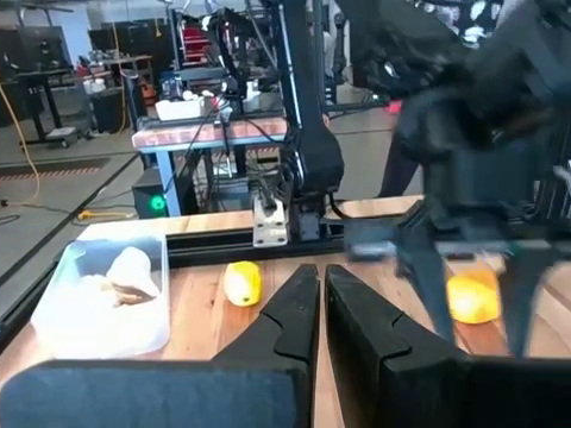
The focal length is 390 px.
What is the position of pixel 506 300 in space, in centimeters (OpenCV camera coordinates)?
(15.6, 6.1, 26.8)

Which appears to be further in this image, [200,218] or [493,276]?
[200,218]

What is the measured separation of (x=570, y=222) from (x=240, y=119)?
56.22 inches

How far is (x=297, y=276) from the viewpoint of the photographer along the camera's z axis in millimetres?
97

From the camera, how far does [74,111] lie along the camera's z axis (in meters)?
5.129

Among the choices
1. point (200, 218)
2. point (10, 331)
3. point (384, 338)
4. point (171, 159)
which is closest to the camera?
point (384, 338)

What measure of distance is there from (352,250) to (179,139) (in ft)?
4.582

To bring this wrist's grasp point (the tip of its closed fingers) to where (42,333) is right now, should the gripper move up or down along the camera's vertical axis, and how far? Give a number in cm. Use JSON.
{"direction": "down", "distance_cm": 9.4}

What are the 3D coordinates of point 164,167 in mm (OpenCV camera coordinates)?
(-498, -194, 1596)

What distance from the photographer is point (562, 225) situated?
25.5cm

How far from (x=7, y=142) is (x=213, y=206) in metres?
4.047

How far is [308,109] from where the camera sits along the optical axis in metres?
0.497

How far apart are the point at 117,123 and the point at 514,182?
572.9 cm

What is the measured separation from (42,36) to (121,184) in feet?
8.448

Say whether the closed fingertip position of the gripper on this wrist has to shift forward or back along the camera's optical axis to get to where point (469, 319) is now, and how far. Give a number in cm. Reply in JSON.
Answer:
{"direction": "forward", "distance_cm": 28.9}

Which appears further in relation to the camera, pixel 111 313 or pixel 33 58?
pixel 33 58

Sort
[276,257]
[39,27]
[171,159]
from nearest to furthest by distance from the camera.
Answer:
[276,257], [171,159], [39,27]

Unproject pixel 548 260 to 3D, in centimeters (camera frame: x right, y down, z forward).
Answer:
(17.4, 3.1, 25.0)

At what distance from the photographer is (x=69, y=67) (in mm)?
4869

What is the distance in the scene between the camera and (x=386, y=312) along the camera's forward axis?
0.075m

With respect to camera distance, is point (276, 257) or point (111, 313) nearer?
point (111, 313)

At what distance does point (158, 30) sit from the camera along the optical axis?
193.83 inches

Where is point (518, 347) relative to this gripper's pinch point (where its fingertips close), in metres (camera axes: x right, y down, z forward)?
(0.142, 0.068, 0.140)

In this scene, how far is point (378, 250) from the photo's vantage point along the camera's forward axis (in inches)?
10.79

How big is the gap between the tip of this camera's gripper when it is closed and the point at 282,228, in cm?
48.9

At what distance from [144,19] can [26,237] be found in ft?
10.922

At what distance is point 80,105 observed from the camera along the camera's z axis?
5112 millimetres
